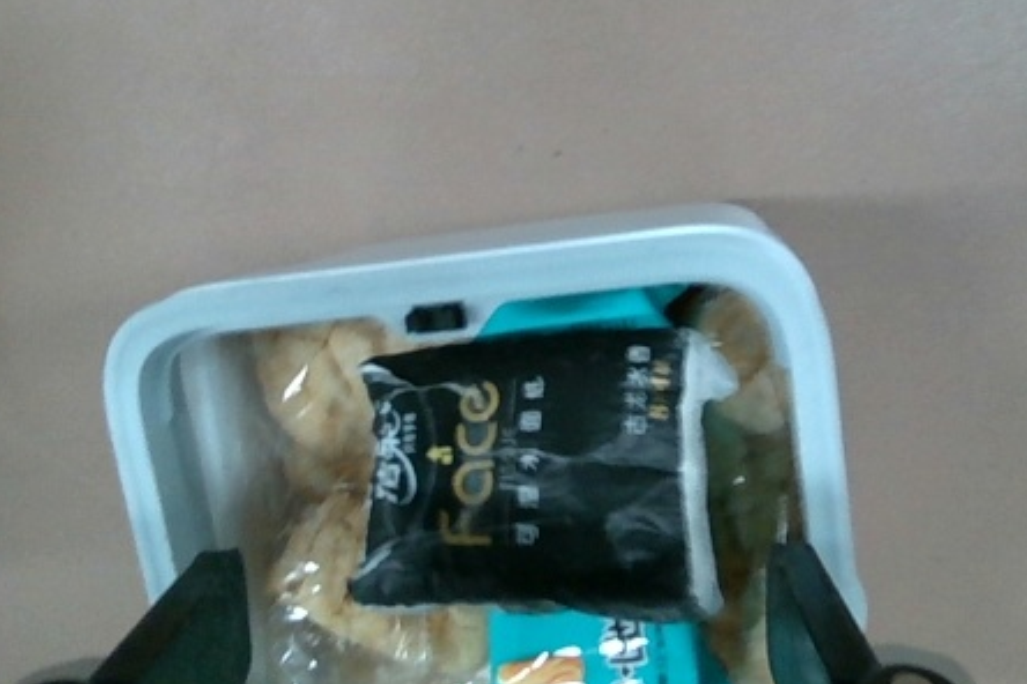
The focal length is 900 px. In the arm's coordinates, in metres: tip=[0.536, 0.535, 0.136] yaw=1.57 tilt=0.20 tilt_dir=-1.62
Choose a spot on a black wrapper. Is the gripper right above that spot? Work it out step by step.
Black wrapper: pixel (537, 467)
Where the gripper would land: (516, 550)
Error right in the image ≈ 0.004 m
Error up in the image ≈ 0.016 m
Image right, in the arm's axes = (cos(yaw), sin(yaw)) = (cos(1.57), sin(1.57)) = (0.001, 1.000)
Image up, in the arm's axes = (-sin(yaw), cos(yaw)) = (-1.000, 0.001)
Move = error right * image right + error up * image up = 0.004 * (0.001, 1.000) + 0.016 * (-1.000, 0.001) = (-0.016, 0.004) m
Goal = tip + move = (0.536, 0.535) + (-0.016, 0.004) = (0.520, 0.539) m
Length of the move = sqrt((-0.016)^2 + 0.004^2) = 0.016 m
Lined up (within 0.02 m)? 0.016 < 0.02, so yes
